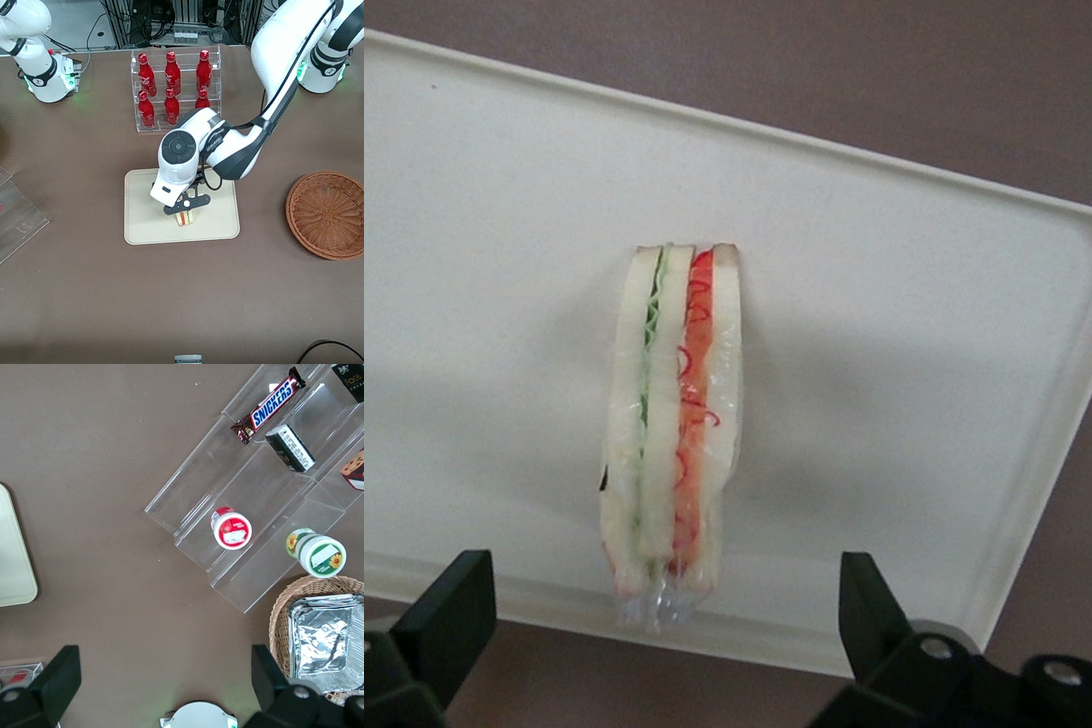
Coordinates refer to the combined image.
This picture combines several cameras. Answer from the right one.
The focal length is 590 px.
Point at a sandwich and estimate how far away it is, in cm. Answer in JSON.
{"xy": [673, 425], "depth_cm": 21.4}
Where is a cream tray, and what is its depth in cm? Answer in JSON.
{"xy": [909, 304], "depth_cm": 27.4}
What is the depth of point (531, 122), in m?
0.250
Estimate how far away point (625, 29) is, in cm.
24.2
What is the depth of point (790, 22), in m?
0.242
